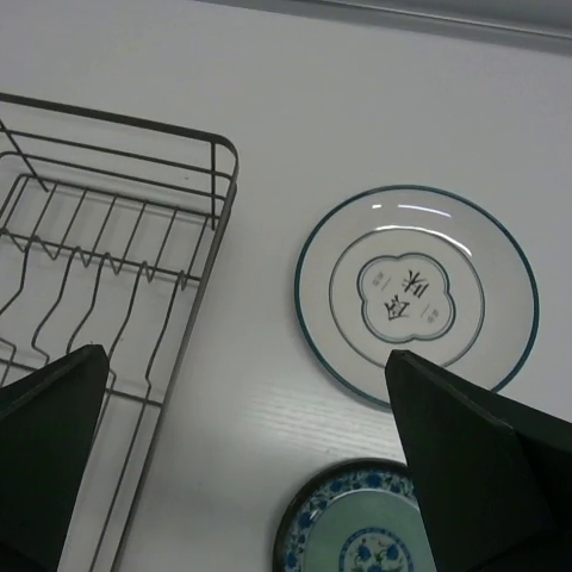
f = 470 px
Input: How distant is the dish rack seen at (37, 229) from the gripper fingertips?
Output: That's about 37.3 centimeters.
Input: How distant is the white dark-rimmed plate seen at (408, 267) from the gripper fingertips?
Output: That's about 30.6 centimeters.
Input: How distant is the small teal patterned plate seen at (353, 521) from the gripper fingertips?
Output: That's about 26.5 centimeters.
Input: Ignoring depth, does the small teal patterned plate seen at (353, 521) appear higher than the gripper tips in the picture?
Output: No.
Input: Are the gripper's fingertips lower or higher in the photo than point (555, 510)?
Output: In the photo, the gripper's fingertips appear higher than point (555, 510).
